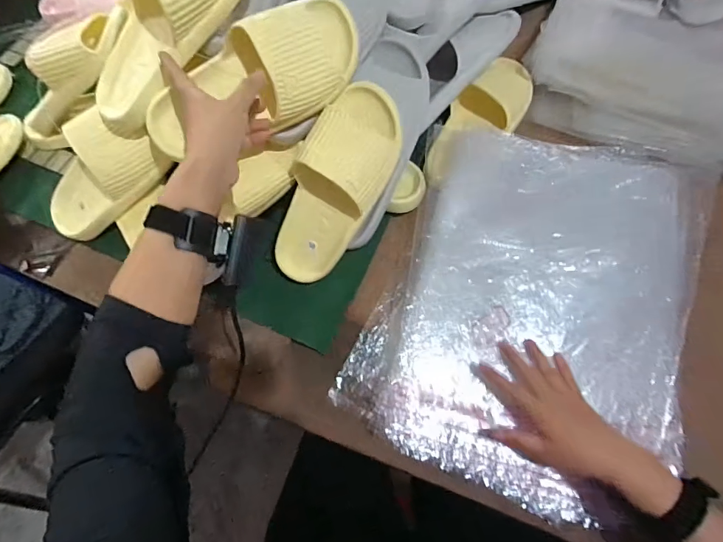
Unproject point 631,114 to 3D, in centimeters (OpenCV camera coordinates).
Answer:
(41.9, -24.2, 64.5)

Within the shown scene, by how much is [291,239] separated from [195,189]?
186 mm

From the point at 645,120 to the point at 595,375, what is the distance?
1.369ft

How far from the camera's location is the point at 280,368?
536mm

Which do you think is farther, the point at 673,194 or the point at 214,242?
the point at 673,194

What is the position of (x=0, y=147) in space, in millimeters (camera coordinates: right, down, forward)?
(-537, -184, 652)

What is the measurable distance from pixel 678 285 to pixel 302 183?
0.458m

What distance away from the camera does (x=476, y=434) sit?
477 millimetres

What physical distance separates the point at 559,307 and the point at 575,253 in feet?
0.250

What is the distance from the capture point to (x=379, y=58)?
539 mm

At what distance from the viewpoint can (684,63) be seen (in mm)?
611

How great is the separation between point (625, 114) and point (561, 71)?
0.125m

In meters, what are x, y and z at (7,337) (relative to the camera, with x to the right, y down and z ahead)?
(-0.611, 0.115, 0.746)

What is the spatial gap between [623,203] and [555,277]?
0.133 meters

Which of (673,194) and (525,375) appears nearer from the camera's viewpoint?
(525,375)

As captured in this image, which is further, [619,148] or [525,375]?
[619,148]

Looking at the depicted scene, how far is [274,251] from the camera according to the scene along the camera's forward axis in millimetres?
551

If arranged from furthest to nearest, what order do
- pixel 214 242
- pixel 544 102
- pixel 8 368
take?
1. pixel 8 368
2. pixel 544 102
3. pixel 214 242

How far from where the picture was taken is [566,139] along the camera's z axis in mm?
623

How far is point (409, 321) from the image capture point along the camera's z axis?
50.4 centimetres

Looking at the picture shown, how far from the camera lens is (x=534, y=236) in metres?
0.550

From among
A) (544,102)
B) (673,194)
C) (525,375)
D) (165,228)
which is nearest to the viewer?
(165,228)

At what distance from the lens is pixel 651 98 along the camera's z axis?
0.630 metres
